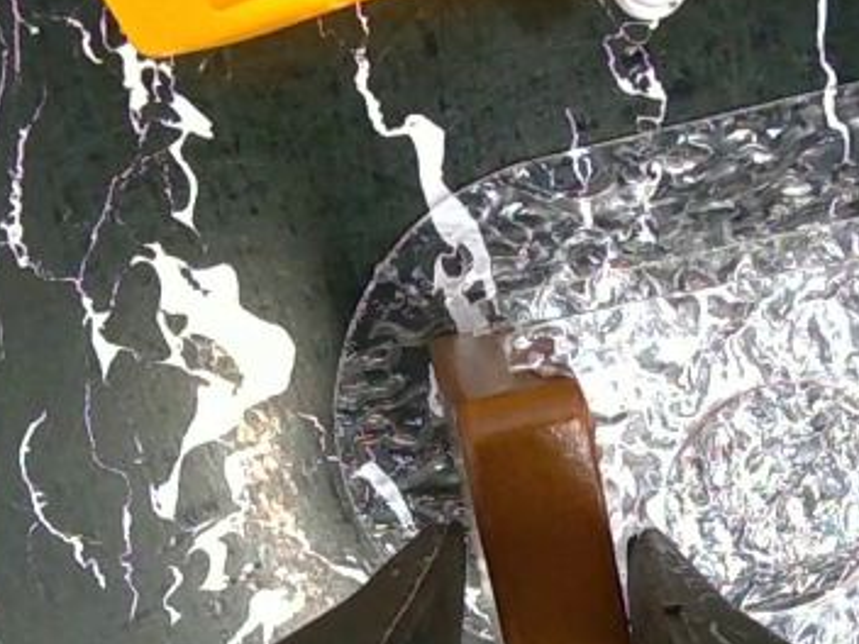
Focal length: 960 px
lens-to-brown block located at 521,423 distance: 6 inches
